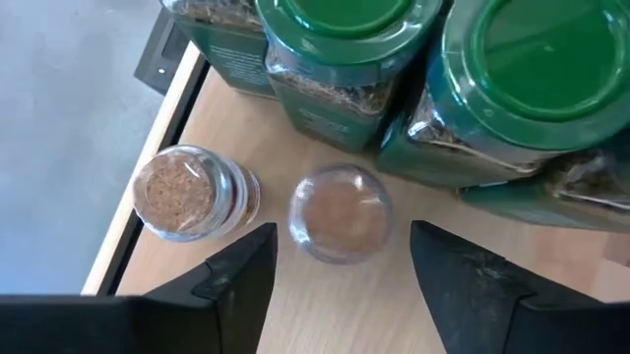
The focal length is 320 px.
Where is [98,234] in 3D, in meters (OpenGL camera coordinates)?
(-0.728, -0.183, -1.054)

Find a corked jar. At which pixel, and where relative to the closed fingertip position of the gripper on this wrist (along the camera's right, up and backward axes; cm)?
[192, 192], offset (-5.4, 1.5, -0.3)

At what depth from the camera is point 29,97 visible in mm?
1104

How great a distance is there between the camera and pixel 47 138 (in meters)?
1.087

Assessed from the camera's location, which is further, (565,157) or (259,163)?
(259,163)

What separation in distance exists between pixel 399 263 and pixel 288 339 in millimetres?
69

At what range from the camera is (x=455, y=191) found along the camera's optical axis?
16.5 cm

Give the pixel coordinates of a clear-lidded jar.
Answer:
(339, 212)

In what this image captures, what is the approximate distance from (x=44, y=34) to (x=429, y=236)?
60.19 inches

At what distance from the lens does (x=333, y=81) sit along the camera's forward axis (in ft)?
0.247

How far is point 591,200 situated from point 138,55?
129.3 cm

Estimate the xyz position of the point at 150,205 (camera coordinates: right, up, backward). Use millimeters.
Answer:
(-59, -9, -112)

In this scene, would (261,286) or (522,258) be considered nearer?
(261,286)

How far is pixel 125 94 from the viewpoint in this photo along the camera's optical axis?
3.542 ft

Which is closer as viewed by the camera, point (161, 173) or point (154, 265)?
point (161, 173)

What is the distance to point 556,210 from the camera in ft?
0.329

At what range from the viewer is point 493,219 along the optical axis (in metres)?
0.163

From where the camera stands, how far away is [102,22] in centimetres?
110.9
